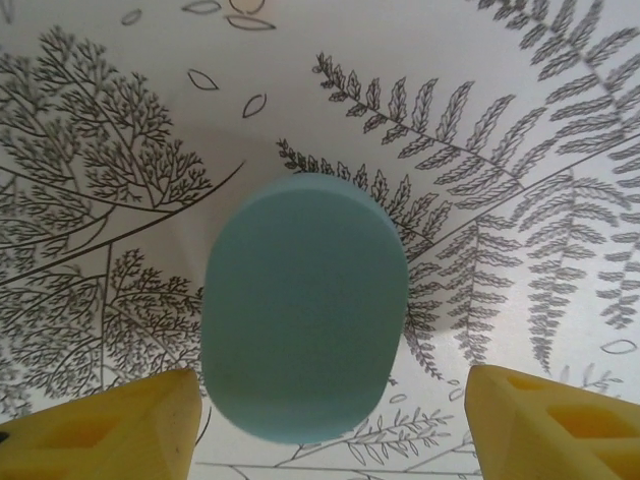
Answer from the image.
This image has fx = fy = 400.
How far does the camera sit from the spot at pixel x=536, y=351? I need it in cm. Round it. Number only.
11
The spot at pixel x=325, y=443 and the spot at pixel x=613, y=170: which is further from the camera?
spot at pixel x=325, y=443
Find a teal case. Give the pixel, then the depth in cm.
x=304, y=306, 8 cm
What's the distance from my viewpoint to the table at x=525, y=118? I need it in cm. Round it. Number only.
9
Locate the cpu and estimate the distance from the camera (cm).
not in view
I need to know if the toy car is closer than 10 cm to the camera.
can't see any toy car
